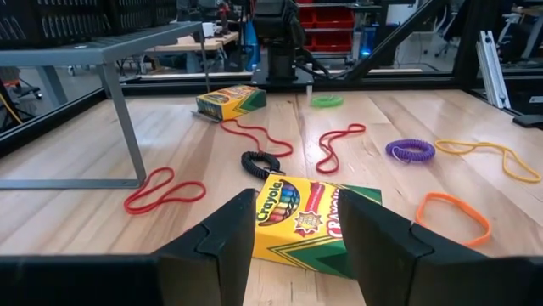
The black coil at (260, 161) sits 32.2cm from the camera.
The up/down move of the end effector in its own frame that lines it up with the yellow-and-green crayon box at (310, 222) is 5.6cm down.
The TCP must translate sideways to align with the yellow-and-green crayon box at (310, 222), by 1.6cm right.
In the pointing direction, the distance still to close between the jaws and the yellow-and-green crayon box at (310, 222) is 7.2cm.
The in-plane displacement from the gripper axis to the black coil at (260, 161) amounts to 2.7cm left and 6.1cm down.
